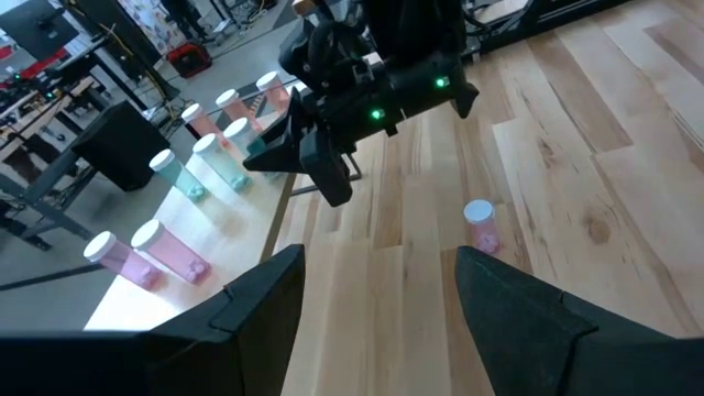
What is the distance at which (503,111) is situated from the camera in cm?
50.8

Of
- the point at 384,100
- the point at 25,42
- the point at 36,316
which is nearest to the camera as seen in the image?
the point at 384,100

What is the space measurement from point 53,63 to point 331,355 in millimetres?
4567

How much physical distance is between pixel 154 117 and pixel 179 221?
4143 mm

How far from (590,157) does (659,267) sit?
14.4cm

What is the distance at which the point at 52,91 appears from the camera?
3.251 m

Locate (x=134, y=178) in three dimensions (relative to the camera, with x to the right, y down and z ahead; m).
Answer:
(-1.977, -0.199, 3.183)

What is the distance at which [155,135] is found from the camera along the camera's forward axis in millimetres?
3441

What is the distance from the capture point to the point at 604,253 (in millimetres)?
321

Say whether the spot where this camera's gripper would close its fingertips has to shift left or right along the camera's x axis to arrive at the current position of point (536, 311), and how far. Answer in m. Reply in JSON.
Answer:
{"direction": "right", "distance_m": 0.025}

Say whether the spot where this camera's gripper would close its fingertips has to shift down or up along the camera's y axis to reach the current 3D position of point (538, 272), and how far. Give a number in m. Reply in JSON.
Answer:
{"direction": "down", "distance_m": 0.049}

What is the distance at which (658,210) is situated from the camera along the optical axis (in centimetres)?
32.5

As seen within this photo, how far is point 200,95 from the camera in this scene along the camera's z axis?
4.110m

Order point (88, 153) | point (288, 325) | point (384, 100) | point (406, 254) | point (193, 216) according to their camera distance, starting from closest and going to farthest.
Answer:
point (288, 325), point (384, 100), point (193, 216), point (406, 254), point (88, 153)

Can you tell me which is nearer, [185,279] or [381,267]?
[185,279]

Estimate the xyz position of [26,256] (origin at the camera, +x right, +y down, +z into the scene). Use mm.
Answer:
(-2948, 505, 3173)

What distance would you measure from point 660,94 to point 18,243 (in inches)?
191.23

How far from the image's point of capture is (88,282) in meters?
2.421

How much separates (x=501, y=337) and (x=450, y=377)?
26.3cm

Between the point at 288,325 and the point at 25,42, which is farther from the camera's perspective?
the point at 25,42

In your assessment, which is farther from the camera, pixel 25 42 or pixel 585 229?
pixel 25 42

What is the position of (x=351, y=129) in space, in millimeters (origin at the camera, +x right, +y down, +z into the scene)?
(-3, -63, 313)

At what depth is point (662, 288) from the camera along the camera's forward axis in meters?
0.283

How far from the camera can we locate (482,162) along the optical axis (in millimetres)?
460

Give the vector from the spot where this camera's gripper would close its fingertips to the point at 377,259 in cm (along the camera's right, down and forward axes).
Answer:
(1.8, 5.1, 32.0)

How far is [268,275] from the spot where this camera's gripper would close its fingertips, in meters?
0.041

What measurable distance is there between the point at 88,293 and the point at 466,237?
274.7cm
